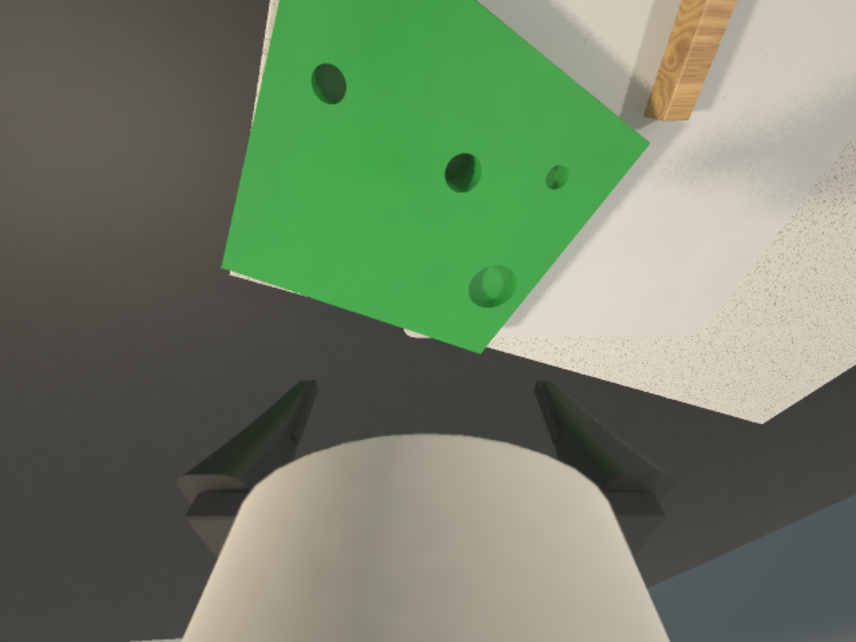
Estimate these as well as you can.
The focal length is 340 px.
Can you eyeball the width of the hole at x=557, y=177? 1.5 centimeters
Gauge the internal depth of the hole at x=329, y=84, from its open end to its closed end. 1.7 centimeters
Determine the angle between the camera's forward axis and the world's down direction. 39°
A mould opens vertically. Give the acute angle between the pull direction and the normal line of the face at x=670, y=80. 89°
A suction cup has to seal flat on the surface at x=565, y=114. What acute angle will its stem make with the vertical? 0°
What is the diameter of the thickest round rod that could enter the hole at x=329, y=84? 1.7 centimeters
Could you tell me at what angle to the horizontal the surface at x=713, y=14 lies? 0°
